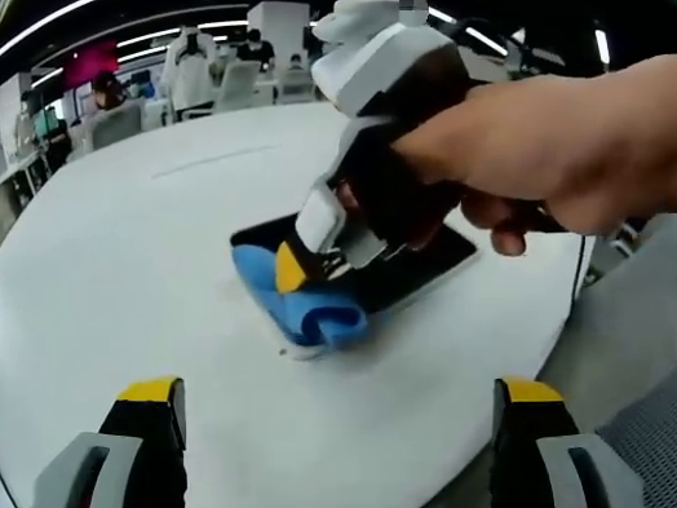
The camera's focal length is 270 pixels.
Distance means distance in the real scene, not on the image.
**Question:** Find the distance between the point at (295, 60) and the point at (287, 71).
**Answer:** about 153.8 cm

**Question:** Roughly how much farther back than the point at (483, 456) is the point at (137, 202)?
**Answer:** about 22.6 cm

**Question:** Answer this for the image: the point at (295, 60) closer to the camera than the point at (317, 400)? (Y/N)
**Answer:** N

